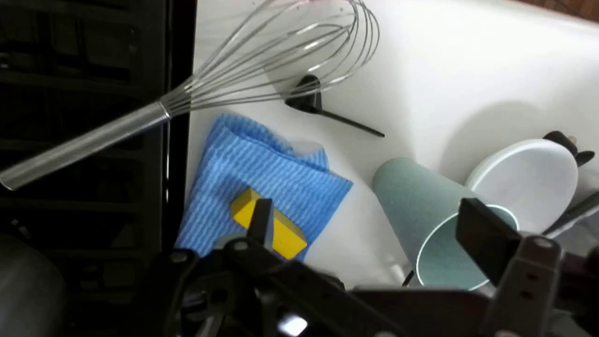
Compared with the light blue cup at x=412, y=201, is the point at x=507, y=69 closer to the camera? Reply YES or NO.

NO

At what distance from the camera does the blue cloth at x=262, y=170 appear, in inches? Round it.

about 13 inches

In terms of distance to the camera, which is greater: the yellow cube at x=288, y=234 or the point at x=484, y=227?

the yellow cube at x=288, y=234

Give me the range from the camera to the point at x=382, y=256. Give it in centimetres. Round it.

about 43 centimetres

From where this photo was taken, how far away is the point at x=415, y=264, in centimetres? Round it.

about 27 centimetres

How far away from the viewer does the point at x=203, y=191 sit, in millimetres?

about 323 millimetres

